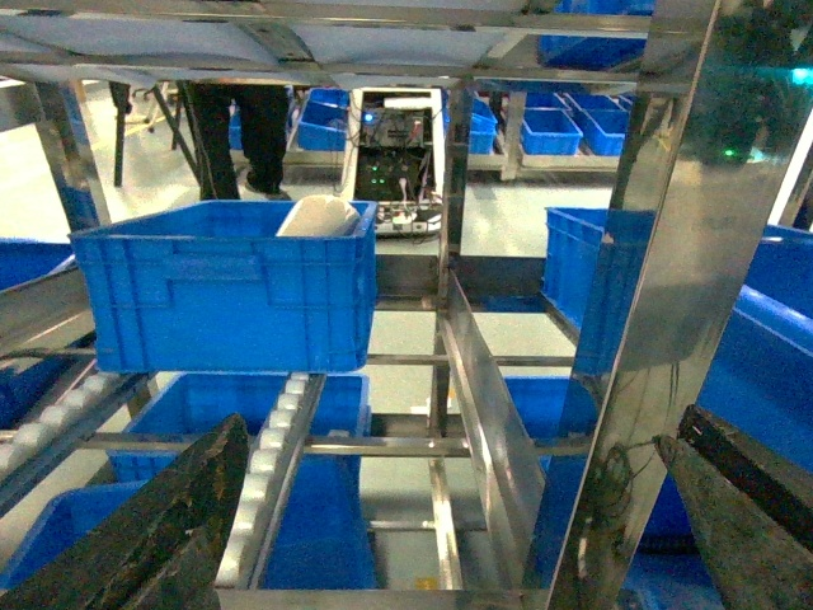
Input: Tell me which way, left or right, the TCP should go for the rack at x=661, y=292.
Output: With respect to the fingers, the rack at x=661, y=292 is located on the right.
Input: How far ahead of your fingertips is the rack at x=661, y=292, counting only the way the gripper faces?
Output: The approach-axis offset between the TCP and the rack at x=661, y=292 is 8.1 centimetres.
